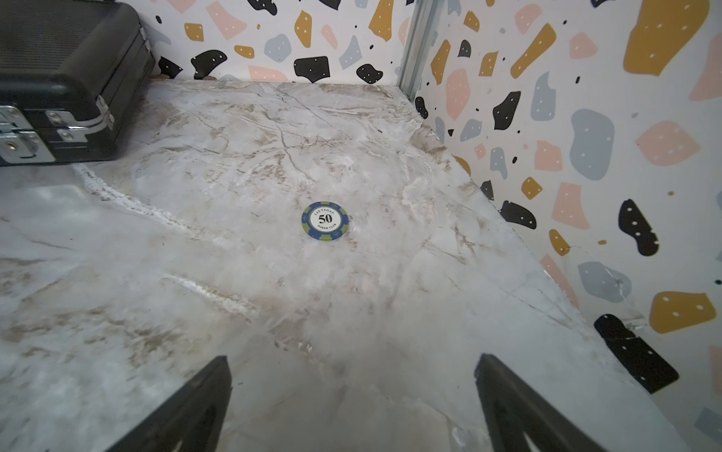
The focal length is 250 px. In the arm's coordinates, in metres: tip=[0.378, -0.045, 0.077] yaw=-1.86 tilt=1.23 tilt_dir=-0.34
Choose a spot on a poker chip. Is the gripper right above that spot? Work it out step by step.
Poker chip: pixel (325, 221)
Spot straight below the gripper: (340, 406)
Offset right in the image ≈ -0.021 m
Offset up in the image ≈ 0.122 m
Image right, in the arm's axes = (cos(yaw), sin(yaw)) = (cos(-1.86), sin(-1.86)) = (-0.285, -0.958)
Image up, in the arm's axes = (-sin(yaw), cos(yaw)) = (0.958, -0.285)
Move = offset right × image right + offset up × image up = -0.021 × (-0.285, -0.958) + 0.122 × (0.958, -0.285) = (0.123, -0.015) m
New position = tip + move = (0.378, -0.045) + (0.123, -0.015) = (0.501, -0.060) m
Length of the move = √(0.123² + (-0.015)²) = 0.124 m
Lined up (within 0.02 m)? 0.124 ≥ 0.02, so no
